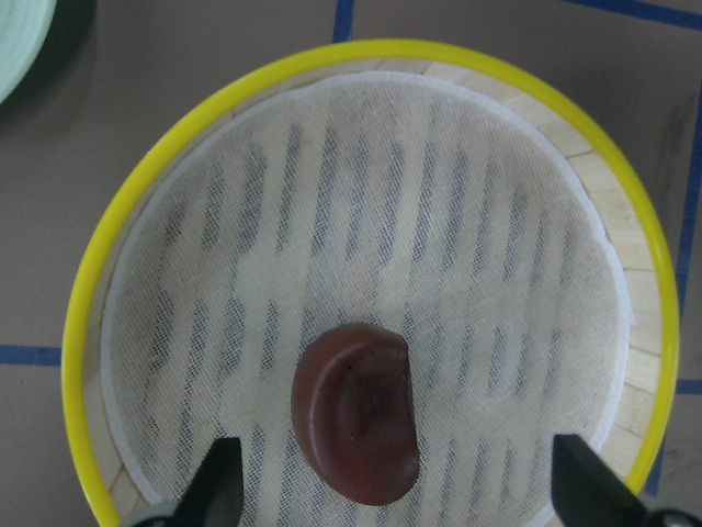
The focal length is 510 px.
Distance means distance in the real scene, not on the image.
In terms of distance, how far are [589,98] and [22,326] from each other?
34.9cm

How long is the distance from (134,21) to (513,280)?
23.0 cm

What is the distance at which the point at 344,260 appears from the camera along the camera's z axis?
204 millimetres

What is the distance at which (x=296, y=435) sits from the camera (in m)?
0.184

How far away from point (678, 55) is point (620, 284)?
7.91 inches

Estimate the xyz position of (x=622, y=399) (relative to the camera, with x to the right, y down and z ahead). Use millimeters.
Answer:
(114, 58, 216)

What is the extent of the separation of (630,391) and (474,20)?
0.217m

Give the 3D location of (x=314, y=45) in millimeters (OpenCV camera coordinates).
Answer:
(-23, -120, 280)

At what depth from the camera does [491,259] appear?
21.6 centimetres

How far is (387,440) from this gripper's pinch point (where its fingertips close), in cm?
1.6

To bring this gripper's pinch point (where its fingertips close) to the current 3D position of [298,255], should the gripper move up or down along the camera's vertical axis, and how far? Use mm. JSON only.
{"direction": "up", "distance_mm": 61}

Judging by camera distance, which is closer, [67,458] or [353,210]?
[353,210]

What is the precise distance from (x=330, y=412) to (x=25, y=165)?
20.7cm

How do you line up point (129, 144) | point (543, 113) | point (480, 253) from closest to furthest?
point (543, 113) < point (480, 253) < point (129, 144)

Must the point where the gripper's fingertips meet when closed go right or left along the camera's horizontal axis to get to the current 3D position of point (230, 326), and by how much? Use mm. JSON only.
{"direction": "left", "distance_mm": 60}

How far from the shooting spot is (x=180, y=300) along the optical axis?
0.192 metres

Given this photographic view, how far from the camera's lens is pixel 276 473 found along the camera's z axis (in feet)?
0.670

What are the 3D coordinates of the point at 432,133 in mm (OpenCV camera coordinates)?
(31, -52, 206)

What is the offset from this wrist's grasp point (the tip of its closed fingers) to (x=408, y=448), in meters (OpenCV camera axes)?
(0.007, 0.007, 0.018)

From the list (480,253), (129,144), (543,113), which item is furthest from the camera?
(129,144)

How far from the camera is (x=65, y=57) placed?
25.7cm

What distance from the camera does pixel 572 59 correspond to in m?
0.308

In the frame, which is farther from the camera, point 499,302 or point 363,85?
point 499,302

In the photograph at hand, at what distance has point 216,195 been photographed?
0.622 ft

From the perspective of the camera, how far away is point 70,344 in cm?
15.9

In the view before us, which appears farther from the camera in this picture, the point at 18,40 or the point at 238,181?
the point at 18,40

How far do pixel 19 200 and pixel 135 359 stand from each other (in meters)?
0.134
